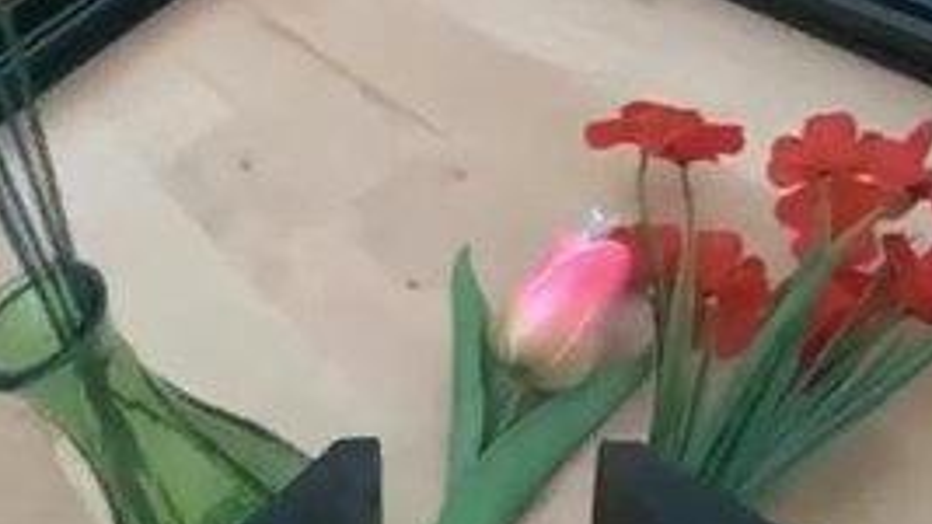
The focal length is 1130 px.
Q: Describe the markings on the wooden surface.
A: The pale wood has a few small dark knots and patches of slightly different shades.
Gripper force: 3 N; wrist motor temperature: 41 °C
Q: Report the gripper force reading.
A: 3 N
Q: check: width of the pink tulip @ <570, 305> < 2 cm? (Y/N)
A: N
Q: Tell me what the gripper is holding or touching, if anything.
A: Nothing clearly; the tulip's leaves are between its open fingers.
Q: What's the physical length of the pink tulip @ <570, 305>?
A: 5.1 cm
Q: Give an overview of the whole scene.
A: Several artificial-looking flowers and a green glass vase with thin dark stems in it are on a pale wooden surface. A pink tulip with green leaves is near the middle, and a bunch of red flowers is on the right. Two dark gripper fingers show at the bottom edge.
